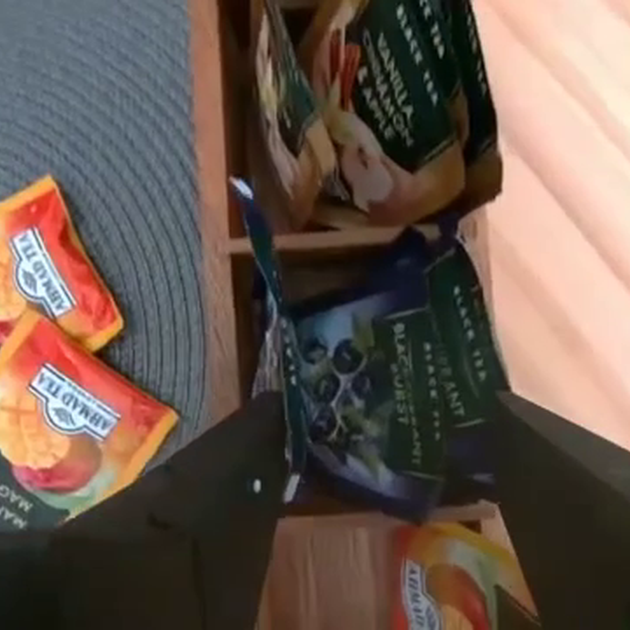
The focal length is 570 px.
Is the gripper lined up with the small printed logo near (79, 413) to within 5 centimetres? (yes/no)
no
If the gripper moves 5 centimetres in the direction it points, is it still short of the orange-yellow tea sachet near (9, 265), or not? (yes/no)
yes
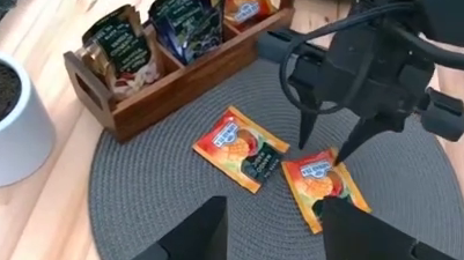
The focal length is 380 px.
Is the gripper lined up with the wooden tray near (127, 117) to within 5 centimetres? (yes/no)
no
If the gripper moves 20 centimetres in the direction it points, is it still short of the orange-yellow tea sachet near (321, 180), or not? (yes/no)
yes
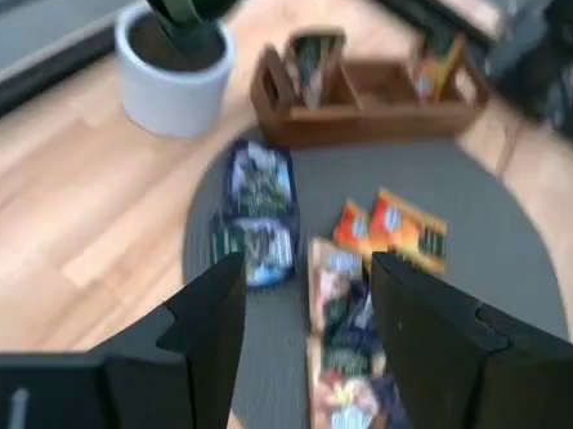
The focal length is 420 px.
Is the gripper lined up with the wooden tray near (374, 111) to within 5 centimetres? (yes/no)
no
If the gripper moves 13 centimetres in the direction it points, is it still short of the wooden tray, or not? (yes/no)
yes
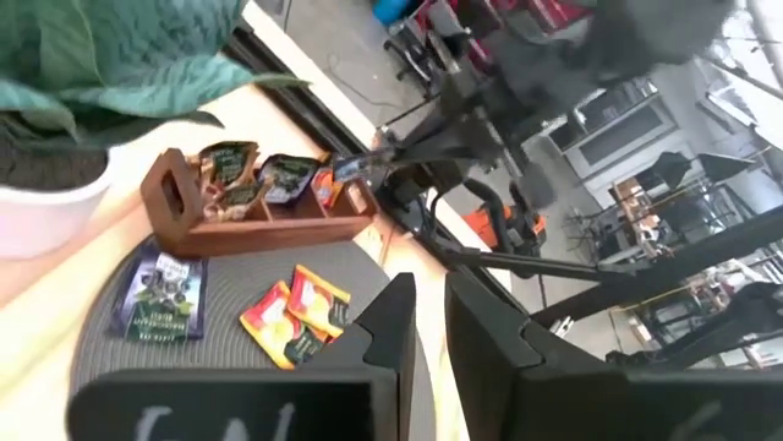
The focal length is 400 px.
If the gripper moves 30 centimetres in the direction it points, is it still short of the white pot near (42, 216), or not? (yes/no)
no
